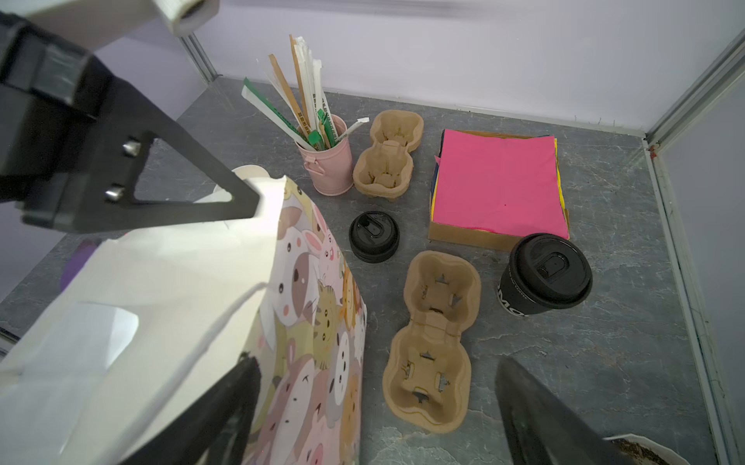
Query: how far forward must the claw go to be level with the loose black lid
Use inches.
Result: ~13.0 inches.
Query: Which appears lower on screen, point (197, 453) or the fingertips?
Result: Point (197, 453).
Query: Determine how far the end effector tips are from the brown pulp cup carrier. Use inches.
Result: ~11.3 inches.
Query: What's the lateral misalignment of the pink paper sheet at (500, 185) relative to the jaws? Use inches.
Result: 8.6 inches right.
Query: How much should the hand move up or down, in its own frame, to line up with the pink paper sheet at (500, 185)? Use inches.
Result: 2.3 inches down.
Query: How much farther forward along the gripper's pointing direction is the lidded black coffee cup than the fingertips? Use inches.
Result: ~7.6 inches.
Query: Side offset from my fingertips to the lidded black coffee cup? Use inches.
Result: 7.8 inches right.
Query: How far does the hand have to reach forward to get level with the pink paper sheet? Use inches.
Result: ~15.0 inches.
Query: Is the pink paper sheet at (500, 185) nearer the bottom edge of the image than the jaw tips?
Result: No.
